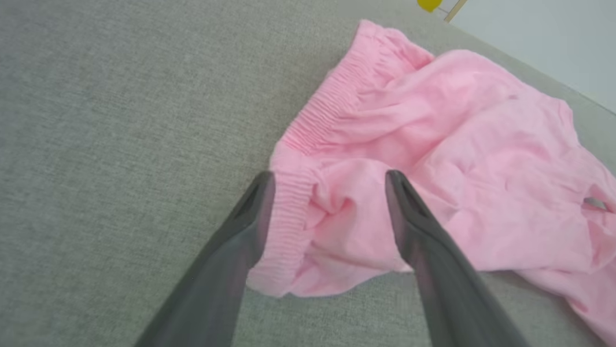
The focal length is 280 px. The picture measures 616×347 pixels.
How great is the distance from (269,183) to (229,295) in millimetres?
39

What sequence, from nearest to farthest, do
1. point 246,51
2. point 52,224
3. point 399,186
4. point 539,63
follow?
point 399,186
point 52,224
point 246,51
point 539,63

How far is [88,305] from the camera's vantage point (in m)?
0.119

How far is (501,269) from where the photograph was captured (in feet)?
0.542

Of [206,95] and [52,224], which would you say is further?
[206,95]

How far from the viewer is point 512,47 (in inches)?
37.49

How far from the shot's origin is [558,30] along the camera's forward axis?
2.849ft

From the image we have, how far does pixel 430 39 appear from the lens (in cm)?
29.1

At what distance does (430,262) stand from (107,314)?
12.9cm

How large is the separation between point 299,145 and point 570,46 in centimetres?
127.4

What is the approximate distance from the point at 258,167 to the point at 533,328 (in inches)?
8.29

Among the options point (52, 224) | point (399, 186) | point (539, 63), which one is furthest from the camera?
point (539, 63)

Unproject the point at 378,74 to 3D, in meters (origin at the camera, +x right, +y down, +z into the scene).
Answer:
(0.045, -0.063, 0.172)

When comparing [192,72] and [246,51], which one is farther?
[246,51]

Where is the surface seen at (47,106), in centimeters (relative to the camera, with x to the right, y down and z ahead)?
(-13.1, -3.4, 14.0)

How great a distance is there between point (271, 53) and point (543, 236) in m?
0.226

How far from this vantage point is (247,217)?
84 millimetres

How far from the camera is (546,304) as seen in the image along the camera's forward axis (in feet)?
0.629

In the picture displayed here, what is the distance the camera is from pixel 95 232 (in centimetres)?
12.8

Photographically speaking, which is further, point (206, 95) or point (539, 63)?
point (539, 63)

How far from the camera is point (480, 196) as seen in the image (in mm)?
173

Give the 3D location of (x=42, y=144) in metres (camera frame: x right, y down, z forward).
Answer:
(-0.126, -0.014, 0.133)

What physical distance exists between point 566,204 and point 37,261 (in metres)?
0.317
